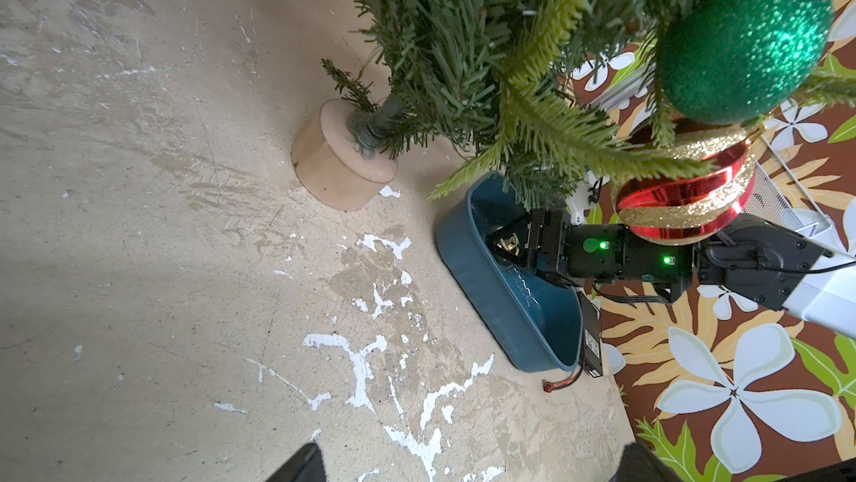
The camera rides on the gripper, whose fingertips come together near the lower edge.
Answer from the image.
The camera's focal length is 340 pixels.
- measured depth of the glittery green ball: 13.1cm.
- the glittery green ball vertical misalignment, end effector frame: Up: 9.9cm.
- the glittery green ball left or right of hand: Right.
